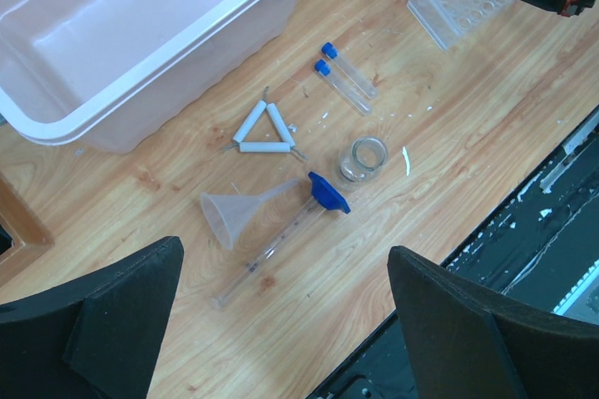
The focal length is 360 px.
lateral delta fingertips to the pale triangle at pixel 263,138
left by 0.03 meters
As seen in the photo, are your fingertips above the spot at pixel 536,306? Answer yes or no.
yes
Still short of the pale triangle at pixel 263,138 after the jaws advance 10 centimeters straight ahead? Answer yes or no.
yes
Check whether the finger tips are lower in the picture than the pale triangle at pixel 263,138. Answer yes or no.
yes
